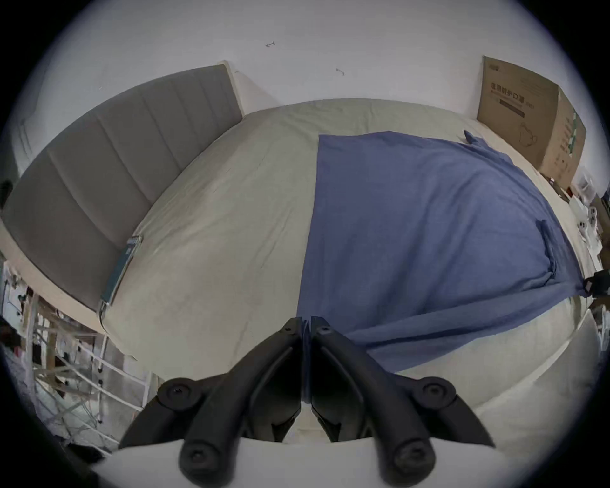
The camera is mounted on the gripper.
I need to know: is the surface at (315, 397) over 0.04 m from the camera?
yep
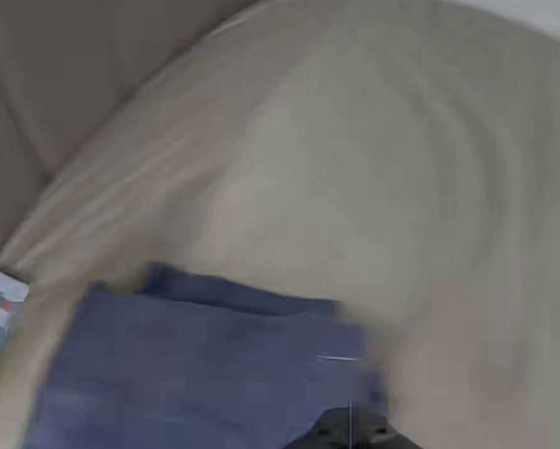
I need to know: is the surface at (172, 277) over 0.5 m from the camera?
nope
